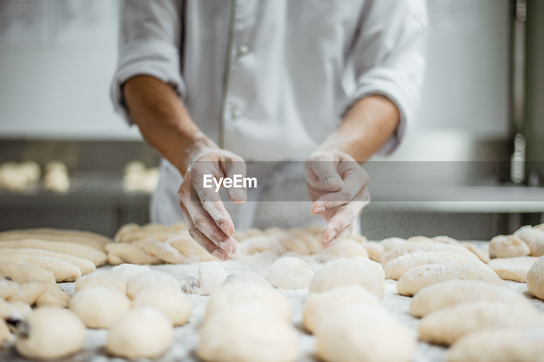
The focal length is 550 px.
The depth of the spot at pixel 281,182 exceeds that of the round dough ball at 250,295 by 31.6 centimetres.
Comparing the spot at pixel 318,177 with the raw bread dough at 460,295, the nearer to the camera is the raw bread dough at 460,295.
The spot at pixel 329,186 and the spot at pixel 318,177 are 3.6 centimetres apart.
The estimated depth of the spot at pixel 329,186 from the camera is 89.5 centimetres.
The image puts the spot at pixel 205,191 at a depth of 91.7 centimetres.
